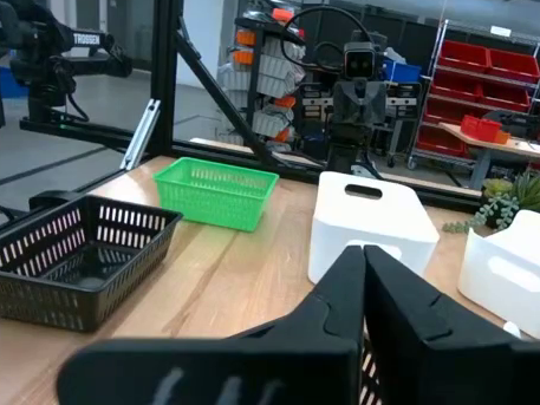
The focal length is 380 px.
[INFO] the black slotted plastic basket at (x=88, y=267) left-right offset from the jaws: 241 mm to the left
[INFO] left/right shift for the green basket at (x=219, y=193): 143 mm to the left
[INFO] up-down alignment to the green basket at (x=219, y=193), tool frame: 112 mm down
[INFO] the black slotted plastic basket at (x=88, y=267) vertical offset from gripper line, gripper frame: 141 mm down
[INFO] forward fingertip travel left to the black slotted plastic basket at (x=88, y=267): 224 mm
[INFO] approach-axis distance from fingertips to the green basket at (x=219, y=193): 354 mm
